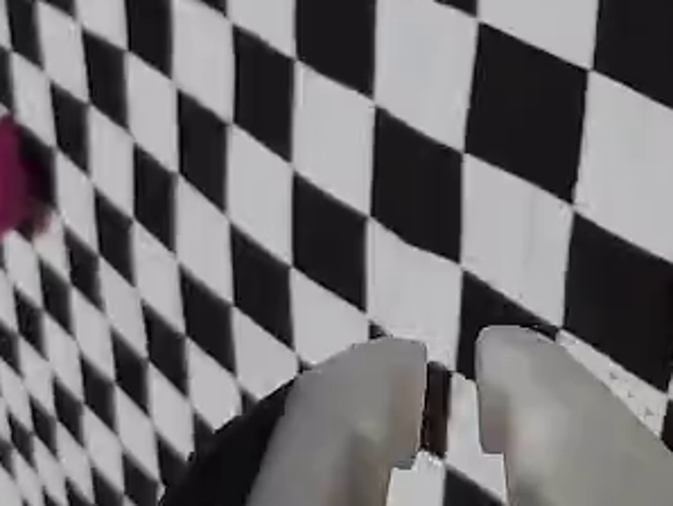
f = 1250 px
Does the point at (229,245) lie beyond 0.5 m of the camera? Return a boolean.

False

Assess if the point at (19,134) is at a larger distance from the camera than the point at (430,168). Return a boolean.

True

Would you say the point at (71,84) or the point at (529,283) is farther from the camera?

The point at (71,84).

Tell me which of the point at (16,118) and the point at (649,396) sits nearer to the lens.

The point at (649,396).

